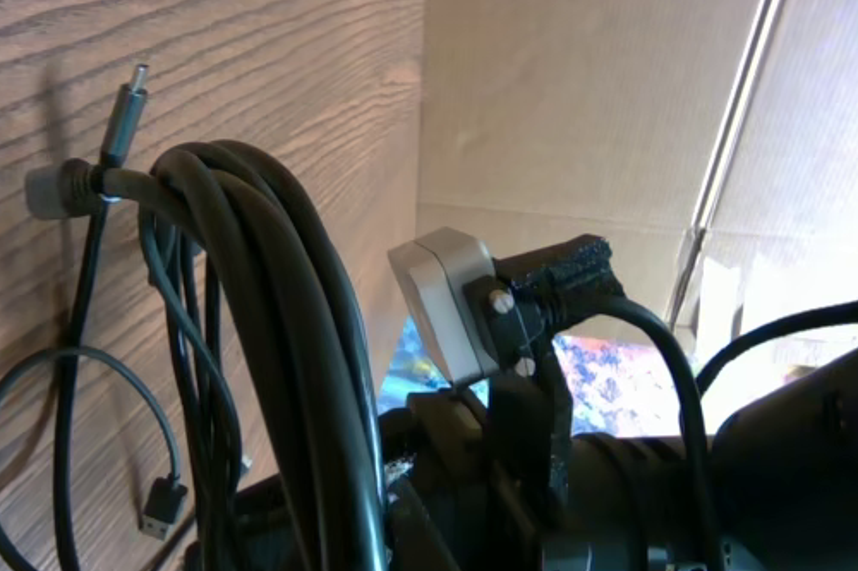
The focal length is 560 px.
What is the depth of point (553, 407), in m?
0.150
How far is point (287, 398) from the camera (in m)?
0.070
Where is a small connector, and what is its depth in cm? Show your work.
Location: (167, 496)
Endpoints: (154, 535), (173, 479)
Size in pixels = sqrt((173 - 154)**2 + (535 - 479)**2) = 59 px
True size ~ 2.7 cm
Distance = focal length * true size / size in pixels = 560 * 2.7 / 59 = 25.6 cm
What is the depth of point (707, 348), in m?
0.921
